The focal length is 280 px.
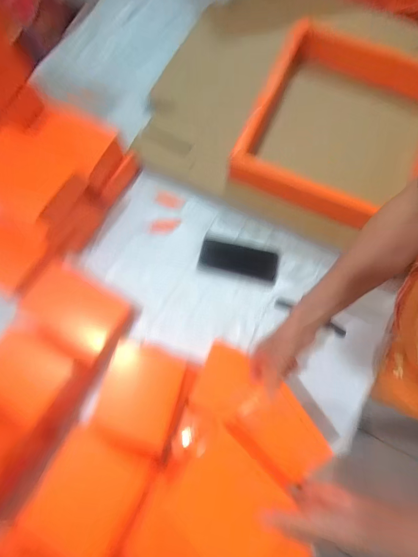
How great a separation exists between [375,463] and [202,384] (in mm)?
299

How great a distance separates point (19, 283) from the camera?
497mm

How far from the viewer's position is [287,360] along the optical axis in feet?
1.266

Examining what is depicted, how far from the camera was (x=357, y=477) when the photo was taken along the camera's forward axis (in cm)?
43.8

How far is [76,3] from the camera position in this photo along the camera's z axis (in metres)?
1.371

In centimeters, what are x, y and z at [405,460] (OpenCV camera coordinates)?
(30.5, 28.2, 43.7)

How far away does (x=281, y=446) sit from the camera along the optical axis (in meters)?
0.373

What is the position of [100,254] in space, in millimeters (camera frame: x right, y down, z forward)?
(-212, -48, 552)

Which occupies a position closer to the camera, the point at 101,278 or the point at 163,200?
the point at 101,278

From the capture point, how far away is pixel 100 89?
3.021 ft

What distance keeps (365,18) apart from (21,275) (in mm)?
1086

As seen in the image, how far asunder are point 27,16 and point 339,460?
212.5cm

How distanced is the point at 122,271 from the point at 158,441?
306 millimetres

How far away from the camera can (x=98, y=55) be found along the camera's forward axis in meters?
0.821

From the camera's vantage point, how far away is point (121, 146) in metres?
0.574

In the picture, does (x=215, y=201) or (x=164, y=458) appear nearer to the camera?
(x=164, y=458)

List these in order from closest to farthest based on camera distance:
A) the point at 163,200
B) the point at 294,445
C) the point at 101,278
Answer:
the point at 294,445 → the point at 101,278 → the point at 163,200

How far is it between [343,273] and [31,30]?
2001mm

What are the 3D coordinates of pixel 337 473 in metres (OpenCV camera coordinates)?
(0.205, 0.310, 0.447)

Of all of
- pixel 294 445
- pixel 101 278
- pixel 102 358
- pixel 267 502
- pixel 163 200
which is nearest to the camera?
pixel 267 502

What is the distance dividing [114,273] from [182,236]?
159 mm

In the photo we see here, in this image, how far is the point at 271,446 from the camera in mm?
375

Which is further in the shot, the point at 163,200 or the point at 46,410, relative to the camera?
the point at 163,200
